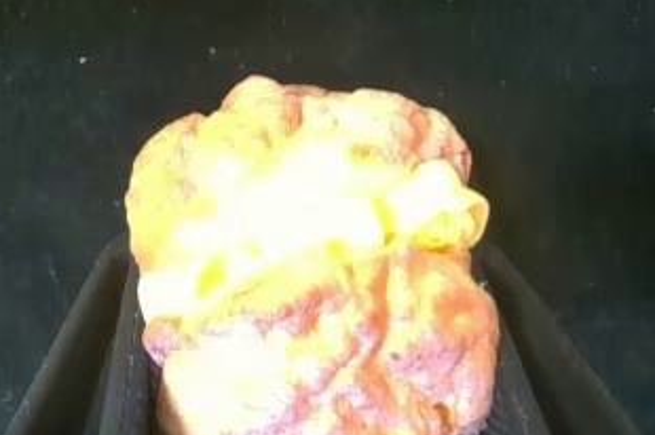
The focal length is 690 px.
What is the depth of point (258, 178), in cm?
9.2
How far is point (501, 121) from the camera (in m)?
0.123
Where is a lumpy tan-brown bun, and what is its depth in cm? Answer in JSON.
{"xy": [305, 210], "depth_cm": 9.1}
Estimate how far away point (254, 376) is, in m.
0.087
